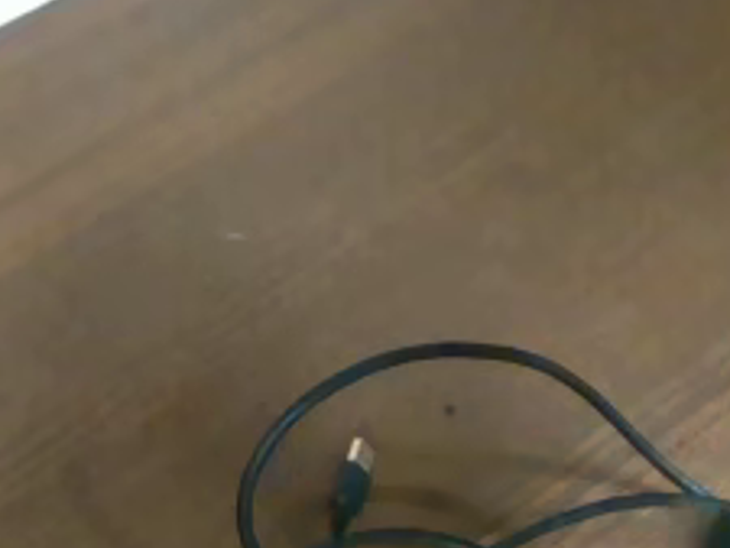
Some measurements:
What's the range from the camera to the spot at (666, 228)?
Estimated at 53.9cm.
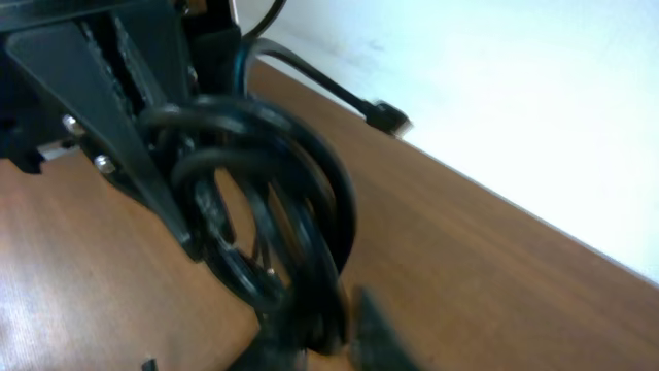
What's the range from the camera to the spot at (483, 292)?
Estimated at 47.9cm.
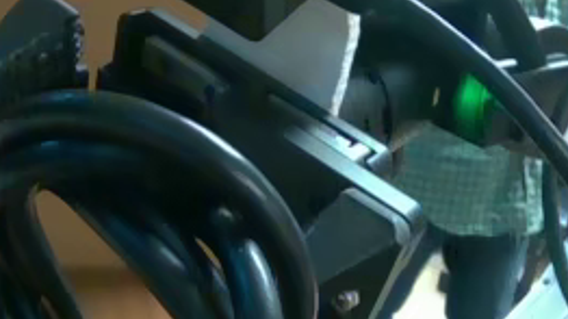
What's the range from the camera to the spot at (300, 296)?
Estimated at 9.8cm.
